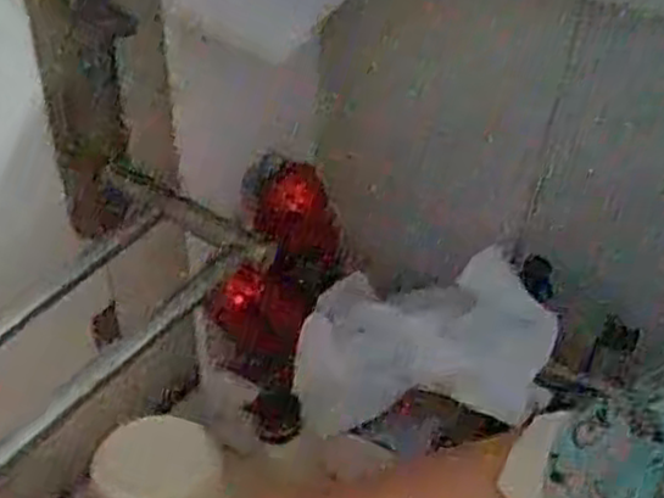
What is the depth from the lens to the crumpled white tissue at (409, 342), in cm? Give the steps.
Edges: (297, 342), (555, 342)
Real size across the view ≈ 15.8 cm
Size in pixels = 555 - 297 = 258 px
Focal length ≈ 900 px
Distance from the camera = focal length * real size / size in pixels = 900 * 15.8 / 258 = 55.1 cm
